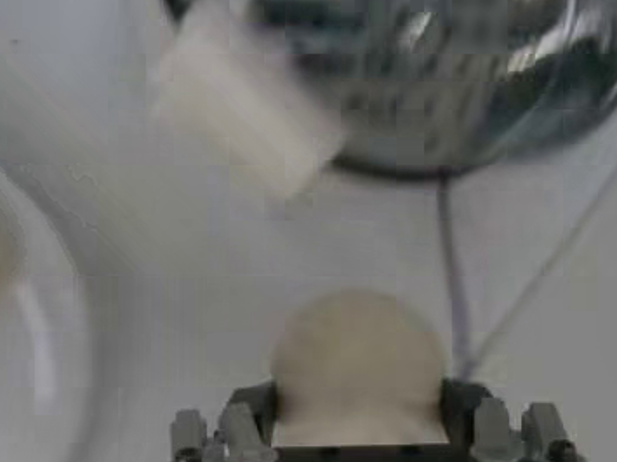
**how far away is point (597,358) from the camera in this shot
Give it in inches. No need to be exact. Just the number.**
23

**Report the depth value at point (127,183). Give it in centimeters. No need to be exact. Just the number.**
42

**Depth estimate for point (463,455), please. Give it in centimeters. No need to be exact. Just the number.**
15

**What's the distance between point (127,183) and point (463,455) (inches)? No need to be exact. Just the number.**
13

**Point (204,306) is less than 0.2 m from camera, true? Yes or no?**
no

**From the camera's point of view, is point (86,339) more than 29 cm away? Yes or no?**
yes

